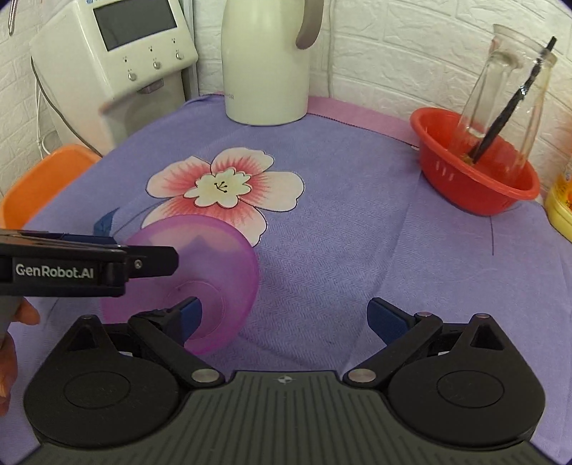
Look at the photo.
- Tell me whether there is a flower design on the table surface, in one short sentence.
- Yes, there is a flower design on the table surface.
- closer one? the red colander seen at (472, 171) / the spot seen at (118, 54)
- the red colander
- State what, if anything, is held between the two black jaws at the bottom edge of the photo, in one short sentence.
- Nothing is held between the two black jaws.
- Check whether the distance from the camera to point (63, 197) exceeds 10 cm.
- yep
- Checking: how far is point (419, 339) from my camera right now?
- about 7.0 cm
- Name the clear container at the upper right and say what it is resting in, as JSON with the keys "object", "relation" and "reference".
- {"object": "clear container", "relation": "in", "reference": "red bowl"}
